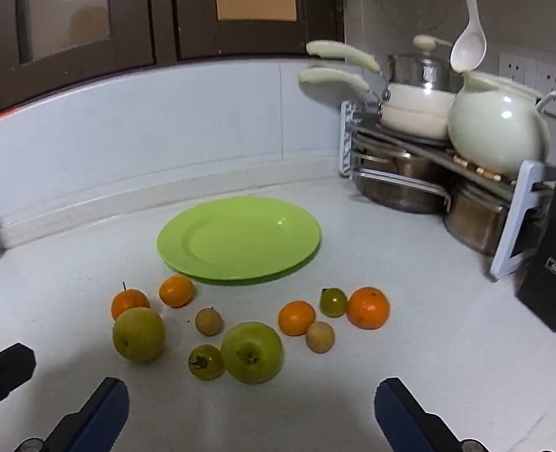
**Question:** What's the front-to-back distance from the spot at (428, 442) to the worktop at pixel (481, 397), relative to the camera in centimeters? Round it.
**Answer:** How much farther the worktop at pixel (481, 397) is than the spot at (428, 442) from the camera: 15 cm.

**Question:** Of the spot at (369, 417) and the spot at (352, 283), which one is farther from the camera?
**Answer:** Of the spot at (352, 283) and the spot at (369, 417), the one with the larger depth is the spot at (352, 283).

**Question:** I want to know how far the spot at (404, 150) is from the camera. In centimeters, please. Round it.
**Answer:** Measured from the camera, the spot at (404, 150) is 48 cm away.

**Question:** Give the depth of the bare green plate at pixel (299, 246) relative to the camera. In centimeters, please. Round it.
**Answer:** The depth of the bare green plate at pixel (299, 246) is 40 cm.

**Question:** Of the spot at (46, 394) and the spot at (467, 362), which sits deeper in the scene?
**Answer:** For the spot at (46, 394) versus the spot at (467, 362), the deeper object is the spot at (467, 362).

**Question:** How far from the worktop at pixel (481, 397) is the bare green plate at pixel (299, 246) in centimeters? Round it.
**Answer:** The segment joining the bare green plate at pixel (299, 246) and the worktop at pixel (481, 397) has a length of 27 cm.

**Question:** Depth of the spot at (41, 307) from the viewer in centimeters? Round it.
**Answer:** Along the camera's viewing axis, the spot at (41, 307) is 32 cm out.

